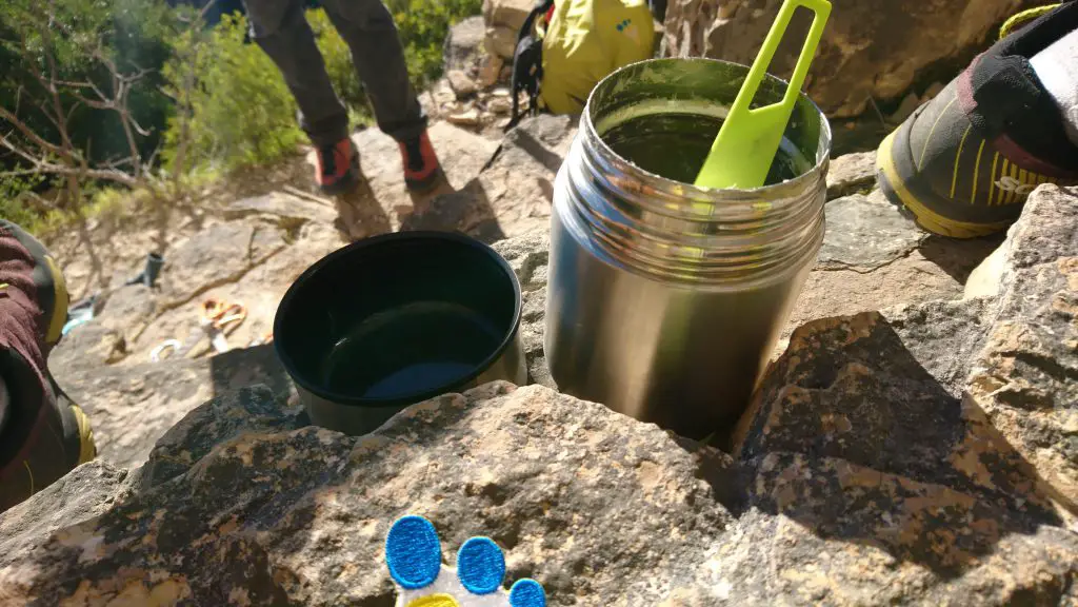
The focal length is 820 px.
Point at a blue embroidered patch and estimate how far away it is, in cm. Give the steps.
Pixel: (459, 586)
Endpoints: (386, 550), (545, 601)
Apparent span = sqrt((545 - 386)^2 + (601 - 550)^2) = 167 px
Actual span ≈ 5.0 cm
Depth = focal length * actual span / apparent span = 820 * 5.0 / 167 = 24.6 cm
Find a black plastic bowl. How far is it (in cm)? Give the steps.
Pixel: (399, 328)
Endpoints: (282, 359), (520, 291)
Apparent span = sqrt((520 - 282)^2 + (359 - 291)^2) = 248 px
Actual span ≈ 11.4 cm
Depth = focal length * actual span / apparent span = 820 * 11.4 / 248 = 37.7 cm
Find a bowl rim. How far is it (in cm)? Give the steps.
Pixel: (378, 243)
Endpoints: (275, 349), (519, 282)
Apparent span = sqrt((519 - 275)^2 + (349 - 282)^2) = 253 px
Actual span ≈ 10.4 cm
Depth = focal length * actual span / apparent span = 820 * 10.4 / 253 = 33.7 cm
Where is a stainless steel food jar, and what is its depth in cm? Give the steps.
Pixel: (677, 257)
Endpoints: (644, 419), (713, 62)
Apparent span = sqrt((713 - 644)^2 + (419 - 62)^2) = 364 px
Actual span ≈ 12.5 cm
Depth = focal length * actual span / apparent span = 820 * 12.5 / 364 = 28.2 cm
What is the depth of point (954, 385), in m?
0.28
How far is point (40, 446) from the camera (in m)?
0.41
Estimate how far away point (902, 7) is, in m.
0.54
